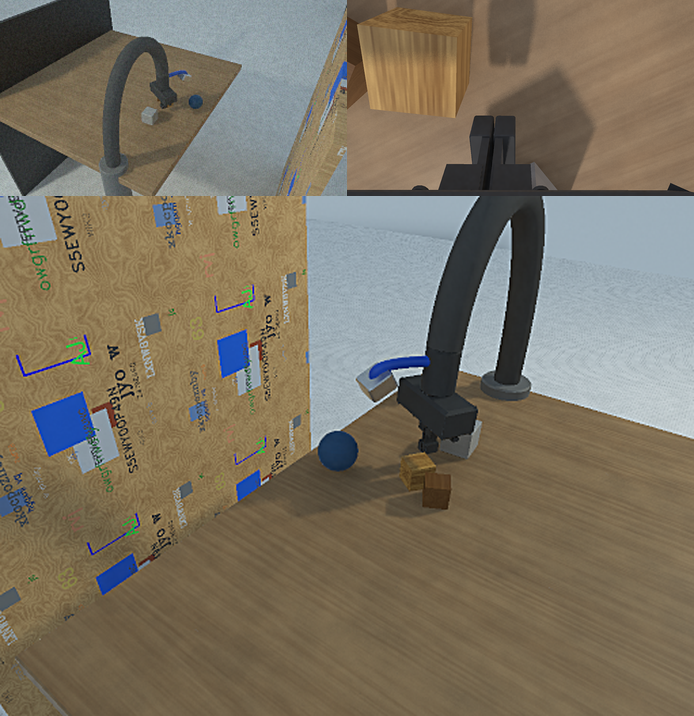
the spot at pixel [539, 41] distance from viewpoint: 5 inches
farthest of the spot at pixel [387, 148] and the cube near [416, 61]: the spot at pixel [387, 148]
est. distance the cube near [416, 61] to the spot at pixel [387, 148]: 4 inches
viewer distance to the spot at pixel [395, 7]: 5 inches
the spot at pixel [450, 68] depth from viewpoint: 4 inches
